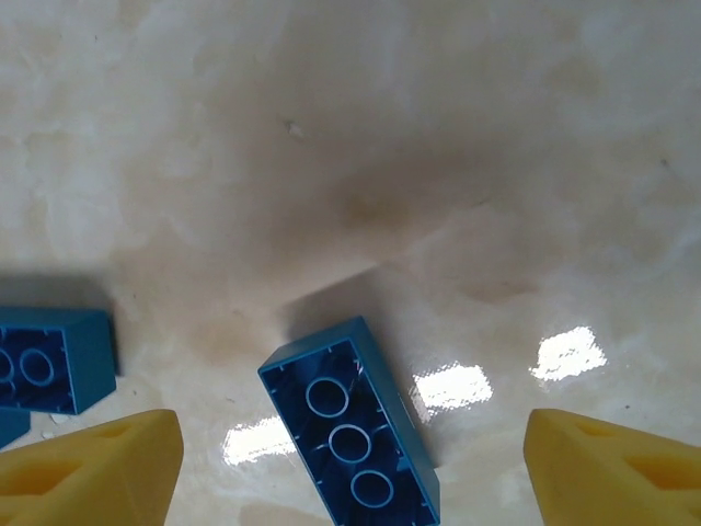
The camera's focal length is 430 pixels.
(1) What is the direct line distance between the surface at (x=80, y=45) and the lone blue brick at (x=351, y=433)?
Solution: 155mm
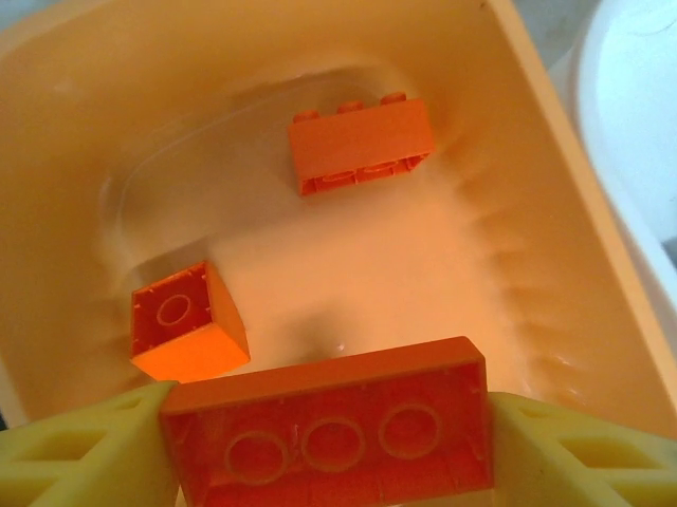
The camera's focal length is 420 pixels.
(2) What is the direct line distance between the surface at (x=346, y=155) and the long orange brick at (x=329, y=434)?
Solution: 89mm
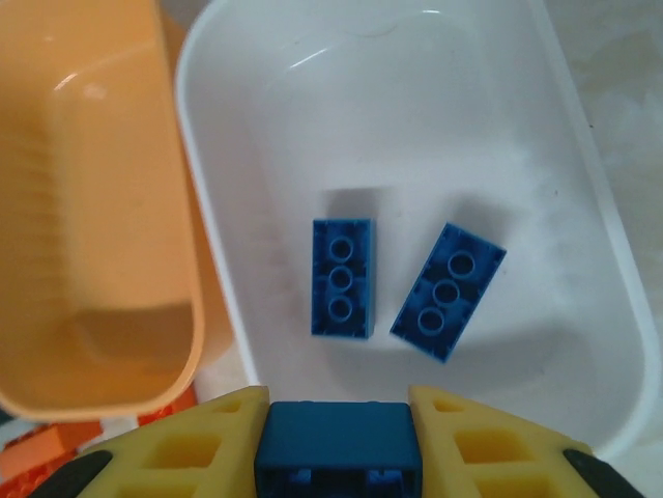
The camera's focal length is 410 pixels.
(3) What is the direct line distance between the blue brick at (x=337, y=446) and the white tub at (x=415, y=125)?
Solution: 193mm
